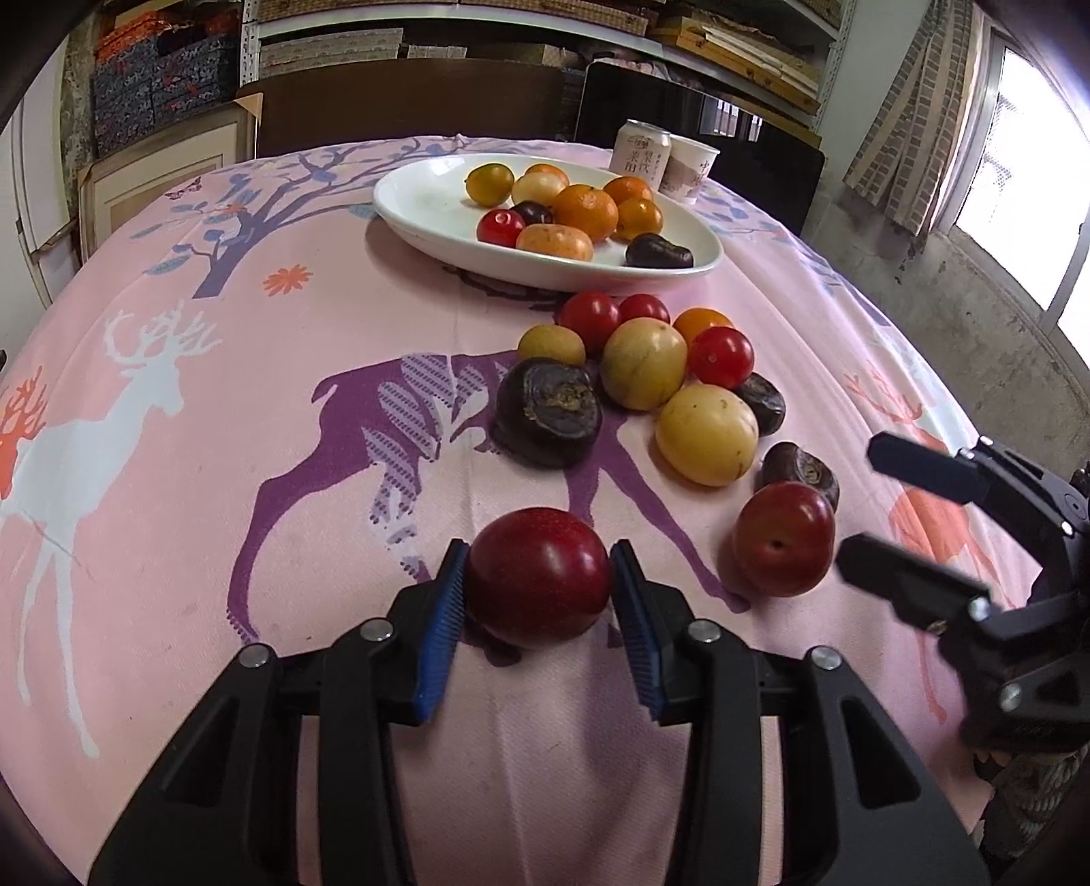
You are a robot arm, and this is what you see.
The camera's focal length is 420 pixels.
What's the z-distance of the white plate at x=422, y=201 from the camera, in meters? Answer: 0.275 meters
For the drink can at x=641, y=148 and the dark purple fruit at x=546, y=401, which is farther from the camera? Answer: The drink can
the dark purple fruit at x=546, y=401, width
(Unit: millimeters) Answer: 39 millimeters
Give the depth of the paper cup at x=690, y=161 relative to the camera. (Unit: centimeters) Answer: 39.6 centimeters
